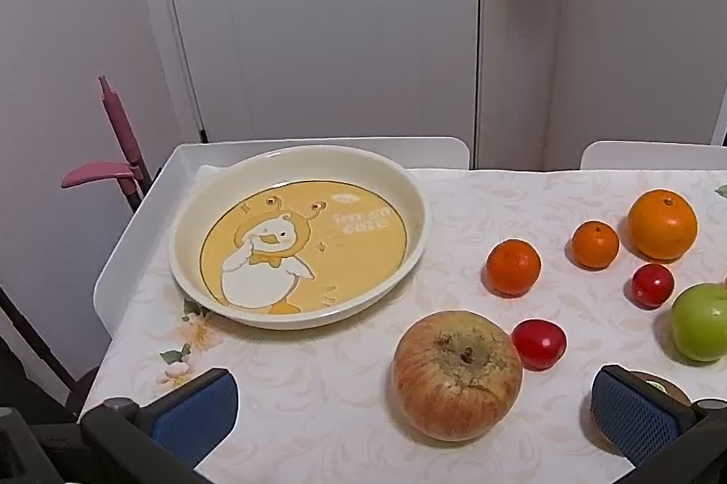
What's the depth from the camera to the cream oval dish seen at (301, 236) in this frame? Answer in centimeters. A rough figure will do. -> 43 centimeters
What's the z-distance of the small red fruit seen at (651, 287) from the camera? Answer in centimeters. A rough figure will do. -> 37 centimeters
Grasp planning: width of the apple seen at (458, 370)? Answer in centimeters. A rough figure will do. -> 7 centimeters
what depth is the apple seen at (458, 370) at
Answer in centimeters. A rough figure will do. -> 28 centimeters
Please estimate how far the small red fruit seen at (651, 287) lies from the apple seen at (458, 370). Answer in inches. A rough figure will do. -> 7 inches
